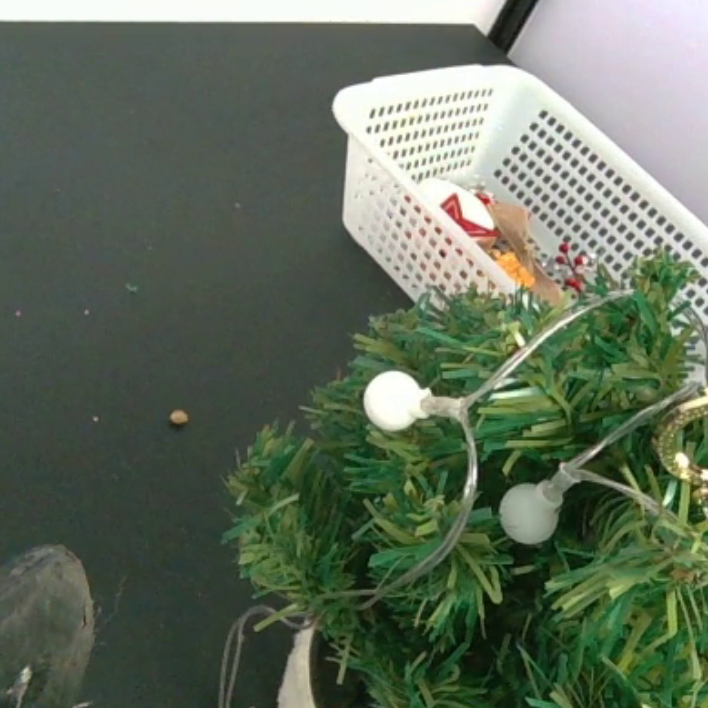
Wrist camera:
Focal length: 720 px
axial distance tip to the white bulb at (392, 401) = 8.6 centimeters.
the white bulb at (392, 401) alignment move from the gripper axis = 0.9 centimeters to the left, 2.2 centimeters down.
